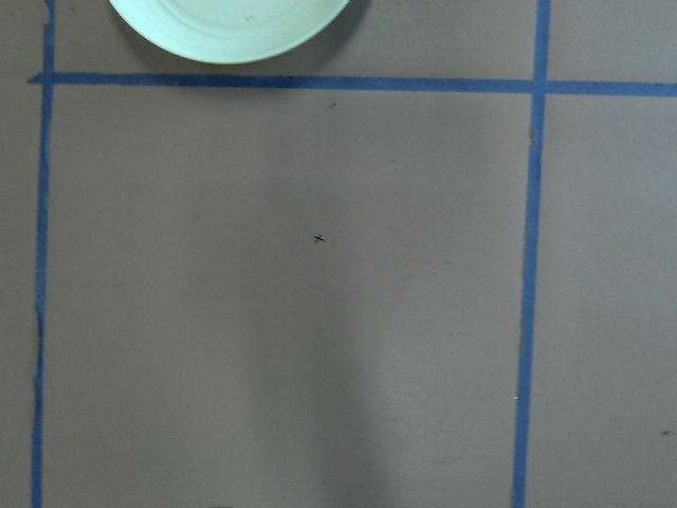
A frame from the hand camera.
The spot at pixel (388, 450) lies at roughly 15.6 inches from the camera.
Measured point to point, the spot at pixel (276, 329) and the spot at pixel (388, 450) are 5.3 inches apart.
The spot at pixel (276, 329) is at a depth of 15.9 inches.
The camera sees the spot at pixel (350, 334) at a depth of 15.7 inches.
